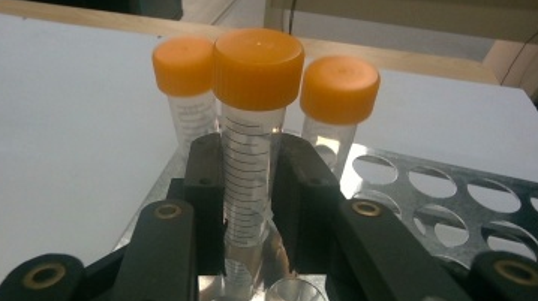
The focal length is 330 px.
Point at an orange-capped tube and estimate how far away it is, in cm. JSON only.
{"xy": [182, 56], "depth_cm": 10.0}
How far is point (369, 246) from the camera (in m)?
0.06
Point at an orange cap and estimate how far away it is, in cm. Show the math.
Pixel: (258, 54)
Endpoints: (215, 68), (301, 71)
Span in pixels = sqrt((301 - 215)**2 + (71 - 68)**2) = 86 px
True span ~ 1.7 cm
Distance from the camera = focal length * true span / span in pixels = 330 * 1.7 / 86 = 6.5 cm
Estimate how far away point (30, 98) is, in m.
0.30
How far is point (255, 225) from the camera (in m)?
0.10
